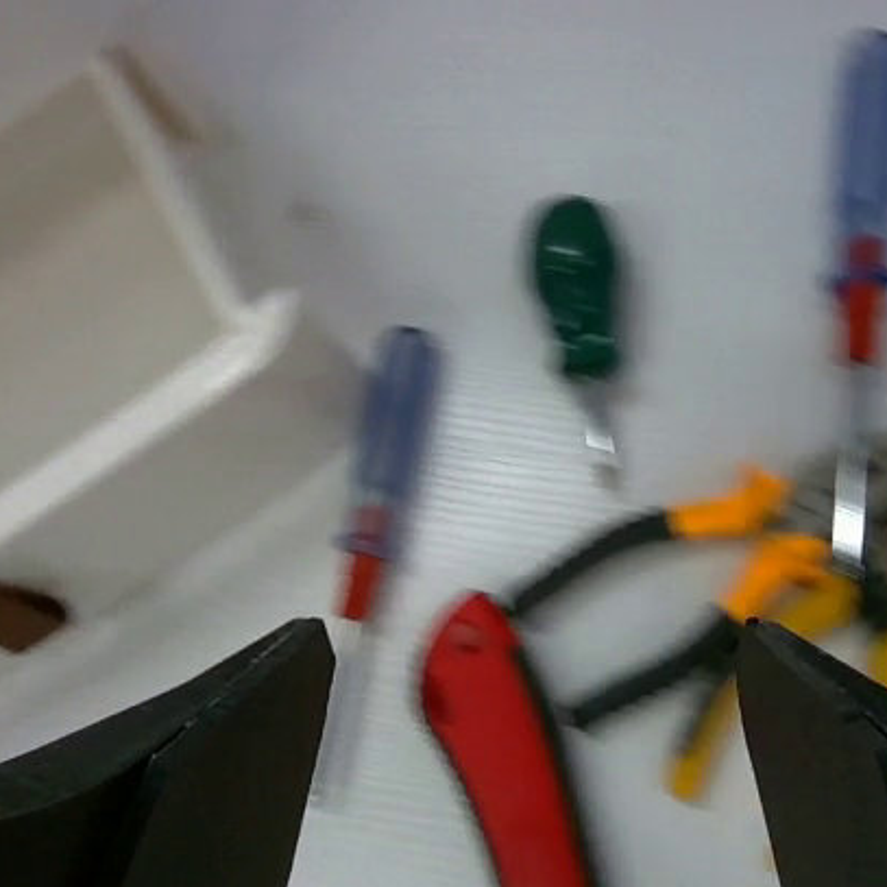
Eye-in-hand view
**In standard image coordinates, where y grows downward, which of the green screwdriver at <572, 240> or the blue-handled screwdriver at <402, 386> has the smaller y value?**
The green screwdriver

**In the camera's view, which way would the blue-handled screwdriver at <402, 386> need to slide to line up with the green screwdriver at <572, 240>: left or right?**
Right

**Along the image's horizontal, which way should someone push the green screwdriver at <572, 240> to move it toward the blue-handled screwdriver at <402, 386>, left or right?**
Left

